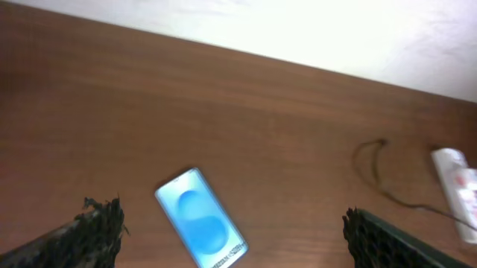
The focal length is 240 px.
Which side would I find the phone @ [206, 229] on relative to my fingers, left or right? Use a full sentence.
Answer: In the photo, the phone @ [206, 229] is found to the left of the gripper.
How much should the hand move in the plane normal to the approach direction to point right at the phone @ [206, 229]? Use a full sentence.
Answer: The alignment correction needed for the phone @ [206, 229] in the gripper's own frame is 5.1 cm left and 22.5 cm down.
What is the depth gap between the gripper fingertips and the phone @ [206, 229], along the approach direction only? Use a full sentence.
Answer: Along the gripper's pointing direction, the phone @ [206, 229] lies ahead of the fingertips by 20.0 cm.
